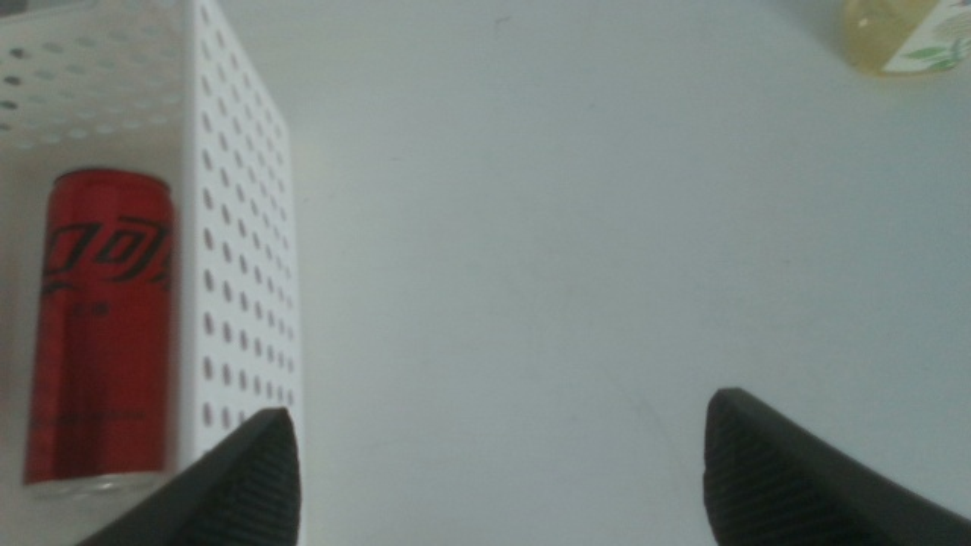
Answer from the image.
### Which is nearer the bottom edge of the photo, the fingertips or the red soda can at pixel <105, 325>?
the fingertips

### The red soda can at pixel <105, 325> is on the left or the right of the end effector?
left

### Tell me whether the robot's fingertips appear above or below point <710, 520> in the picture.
above

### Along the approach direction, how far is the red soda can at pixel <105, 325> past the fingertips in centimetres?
approximately 16.9 centimetres

